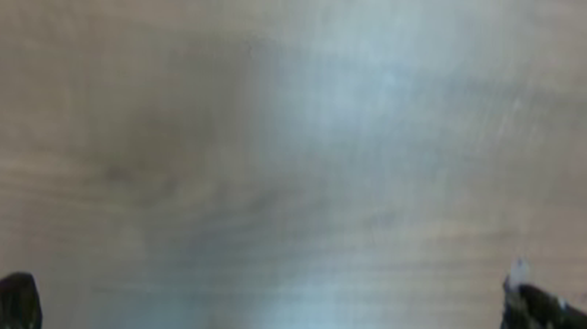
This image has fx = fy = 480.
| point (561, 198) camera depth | 12.5 in. |
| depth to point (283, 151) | 12.0 in. |
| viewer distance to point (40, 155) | 11.6 in. |
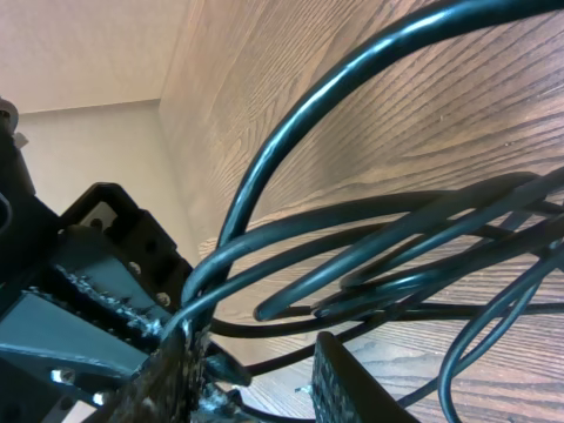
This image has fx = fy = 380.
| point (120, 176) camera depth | 36.8 in. |
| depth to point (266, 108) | 18.6 in. |
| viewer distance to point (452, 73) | 9.7 in. |
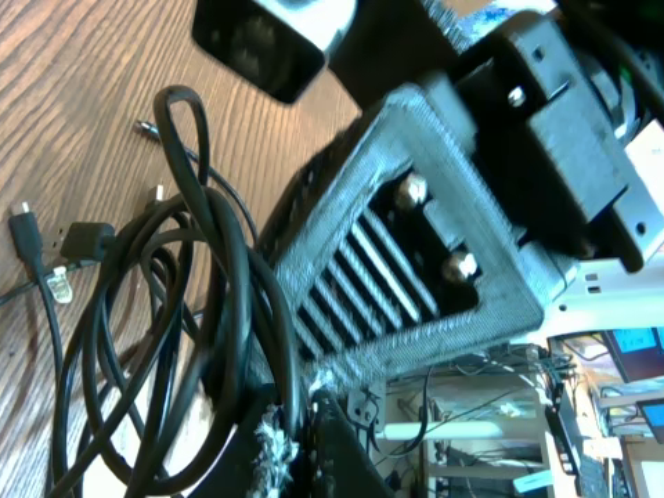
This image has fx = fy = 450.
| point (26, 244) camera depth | 9.3 in. |
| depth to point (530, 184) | 4.1 in. |
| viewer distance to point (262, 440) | 2.7 in. |
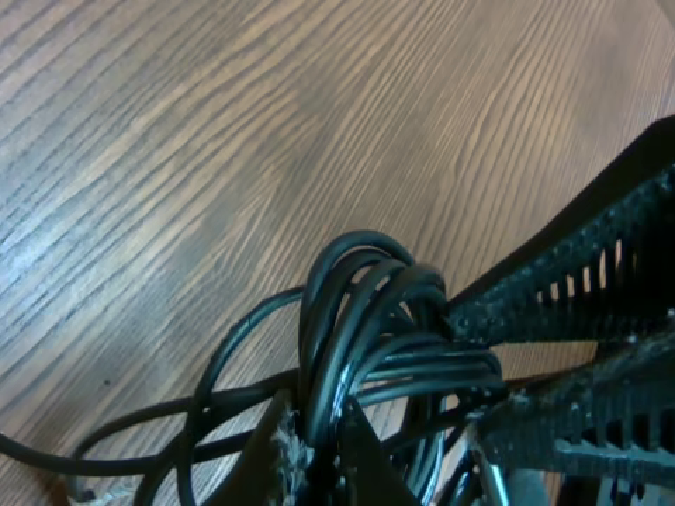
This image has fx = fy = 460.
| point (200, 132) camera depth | 9.2 in. |
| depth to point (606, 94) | 19.1 in. |
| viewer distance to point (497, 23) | 15.8 in. |
